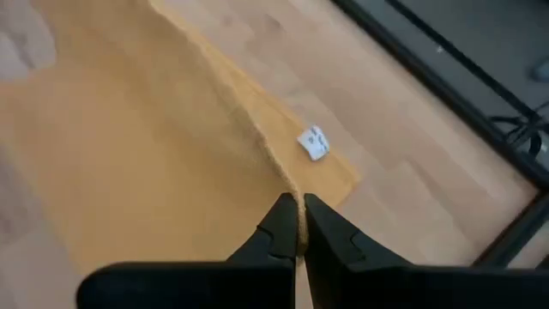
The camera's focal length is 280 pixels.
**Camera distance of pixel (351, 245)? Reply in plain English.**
I'd say 0.066m.

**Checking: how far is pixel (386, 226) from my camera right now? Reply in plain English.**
It's roughly 0.361m from the lens.

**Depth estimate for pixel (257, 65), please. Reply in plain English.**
Pixel (257, 65) sits about 0.454m away.

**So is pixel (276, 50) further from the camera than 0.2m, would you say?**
Yes.

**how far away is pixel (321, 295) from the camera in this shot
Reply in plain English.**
The camera is 0.077m from pixel (321, 295).

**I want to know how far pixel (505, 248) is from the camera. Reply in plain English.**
Roughly 0.348m.

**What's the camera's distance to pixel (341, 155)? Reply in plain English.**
0.397m.

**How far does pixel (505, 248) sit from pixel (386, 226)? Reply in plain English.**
I get 0.149m.

